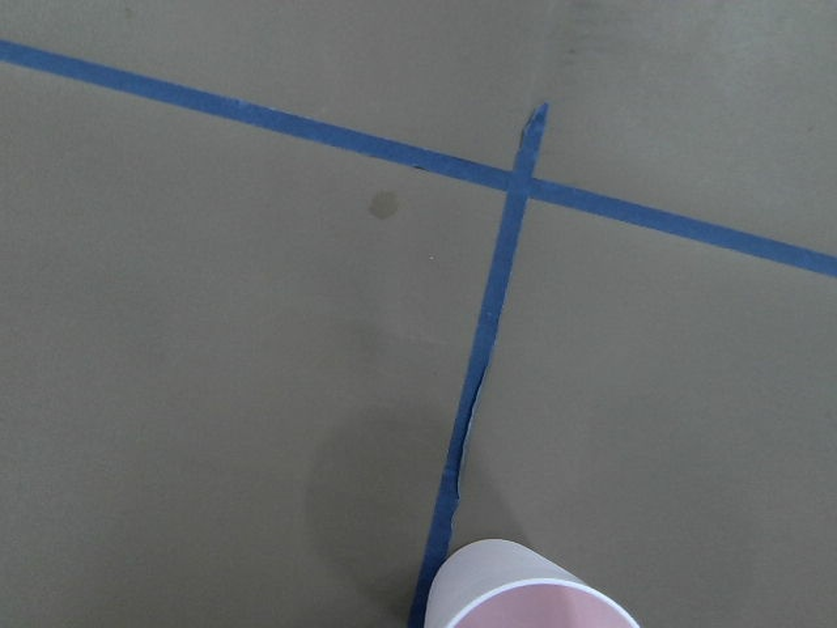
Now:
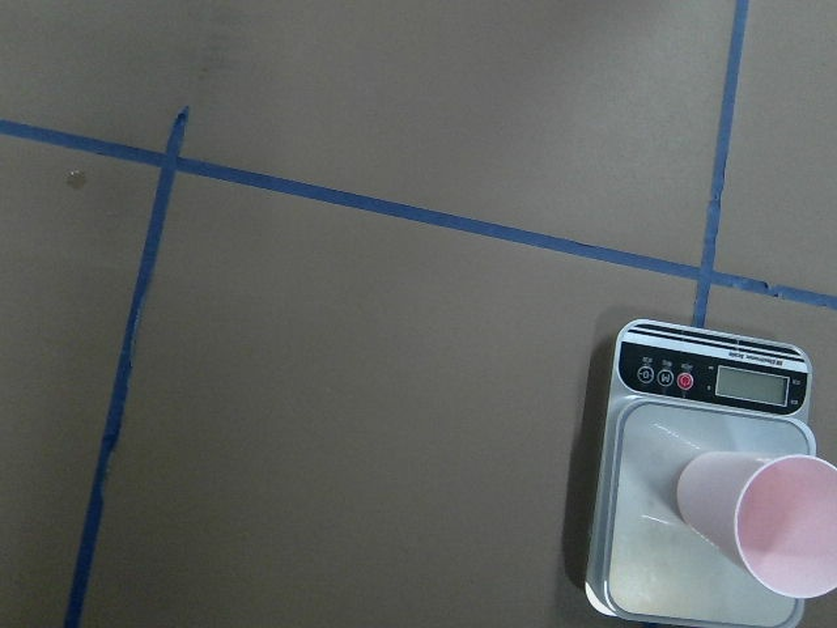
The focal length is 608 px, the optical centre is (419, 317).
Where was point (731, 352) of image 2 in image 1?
out of view
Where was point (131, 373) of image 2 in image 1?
[460, 506]
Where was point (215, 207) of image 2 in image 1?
[584, 255]
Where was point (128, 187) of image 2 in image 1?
[459, 221]
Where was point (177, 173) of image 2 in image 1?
[529, 201]
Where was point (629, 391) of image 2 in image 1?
out of view
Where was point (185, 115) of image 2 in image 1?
[542, 116]
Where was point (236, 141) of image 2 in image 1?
[614, 158]
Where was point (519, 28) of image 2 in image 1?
out of view
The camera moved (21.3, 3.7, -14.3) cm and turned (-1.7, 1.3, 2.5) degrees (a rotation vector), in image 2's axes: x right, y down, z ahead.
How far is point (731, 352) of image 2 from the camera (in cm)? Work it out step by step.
Same point in image 1: out of view, so can't triangulate
Depth by eye ≈ 43.5 cm
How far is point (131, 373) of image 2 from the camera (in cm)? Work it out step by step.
Same point in image 1: (460, 506)
Lens distortion: small
Without the rotation = (460, 506) rotated by (1.7, -1.3, -2.5) degrees = (454, 485)
Parallax in x = 454 - 131 = 323 px
Pixels from centre = 454 - 419 = 35 px
Depth = (focal length · move right - pixels from centre · move ahead) / parallax = (608 · 21.3 - 35 · (-14.3)) / 323 = (12950.4 - (-500.5)) / 323 = 13450.9 / 323 = 41.6 cm
